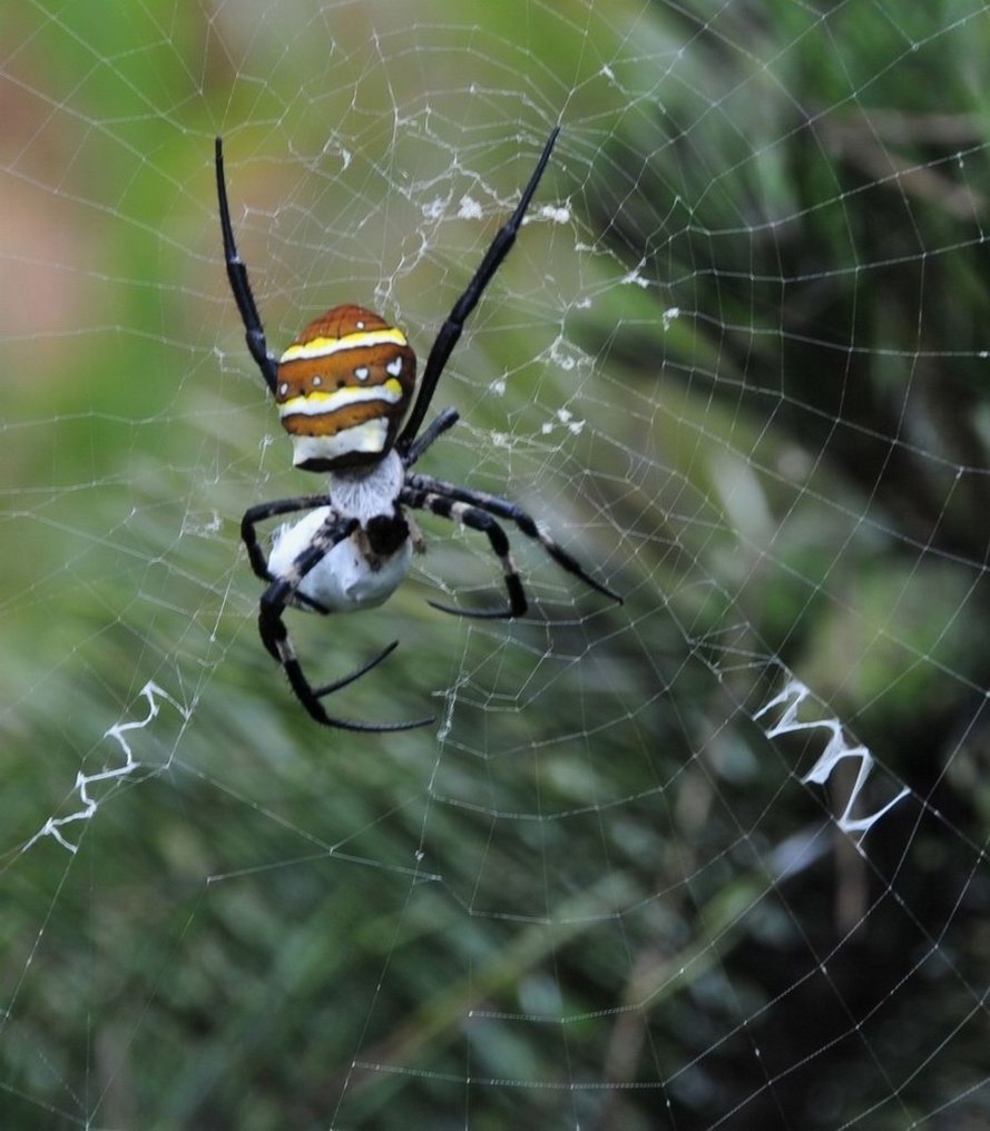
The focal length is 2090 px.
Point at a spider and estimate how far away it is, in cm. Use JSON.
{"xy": [365, 466], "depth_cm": 13.4}
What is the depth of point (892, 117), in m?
0.085
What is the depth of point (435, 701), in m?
0.093
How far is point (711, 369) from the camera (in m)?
0.090
